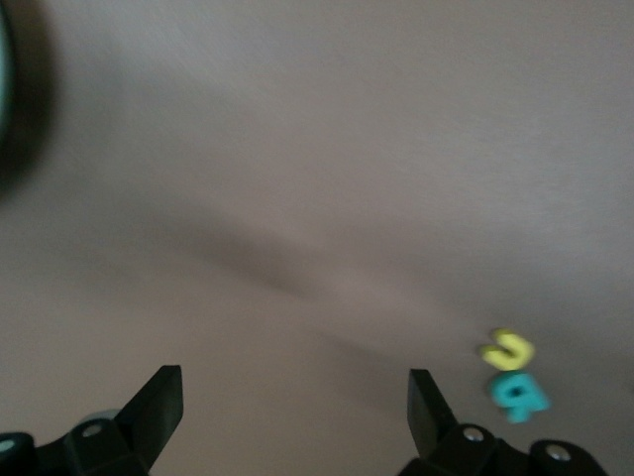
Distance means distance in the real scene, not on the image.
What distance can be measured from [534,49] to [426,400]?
0.664 feet

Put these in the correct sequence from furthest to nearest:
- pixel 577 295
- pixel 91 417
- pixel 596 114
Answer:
pixel 91 417 → pixel 577 295 → pixel 596 114

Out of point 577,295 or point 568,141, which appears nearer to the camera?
point 568,141

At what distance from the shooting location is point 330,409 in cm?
27.6

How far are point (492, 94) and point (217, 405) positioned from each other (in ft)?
0.900

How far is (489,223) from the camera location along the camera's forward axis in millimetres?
239

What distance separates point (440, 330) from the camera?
0.259 m

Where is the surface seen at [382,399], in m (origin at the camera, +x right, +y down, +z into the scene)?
(0.045, 0.112, 0.273)

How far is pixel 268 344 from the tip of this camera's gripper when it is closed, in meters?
0.103

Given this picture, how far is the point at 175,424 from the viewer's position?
0.145m

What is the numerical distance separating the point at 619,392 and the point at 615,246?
108 mm

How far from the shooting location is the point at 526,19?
211 millimetres

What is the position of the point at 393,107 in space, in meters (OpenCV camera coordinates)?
(0.043, -0.079, 0.224)

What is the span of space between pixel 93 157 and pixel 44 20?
7.8 centimetres

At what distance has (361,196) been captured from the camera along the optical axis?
0.237m

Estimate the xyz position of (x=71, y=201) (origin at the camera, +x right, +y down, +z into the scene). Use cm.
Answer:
(-15.8, -2.6, 24.3)

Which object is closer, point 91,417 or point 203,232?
point 203,232

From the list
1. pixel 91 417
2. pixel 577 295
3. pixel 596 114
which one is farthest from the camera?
pixel 91 417

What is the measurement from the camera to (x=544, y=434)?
278 mm

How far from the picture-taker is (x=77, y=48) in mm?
220

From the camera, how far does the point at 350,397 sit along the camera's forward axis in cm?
27.3

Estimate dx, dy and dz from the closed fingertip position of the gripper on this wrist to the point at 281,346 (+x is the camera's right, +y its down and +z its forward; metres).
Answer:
(-0.016, 0.010, 0.100)

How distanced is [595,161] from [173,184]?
0.257 meters

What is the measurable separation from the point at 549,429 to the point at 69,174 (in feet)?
1.218

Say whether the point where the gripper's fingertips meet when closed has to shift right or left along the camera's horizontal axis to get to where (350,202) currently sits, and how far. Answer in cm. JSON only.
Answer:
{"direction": "right", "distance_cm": 2.9}

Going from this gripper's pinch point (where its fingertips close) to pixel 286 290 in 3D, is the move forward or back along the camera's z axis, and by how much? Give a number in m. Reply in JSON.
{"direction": "forward", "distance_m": 0.090}

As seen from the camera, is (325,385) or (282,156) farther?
(325,385)
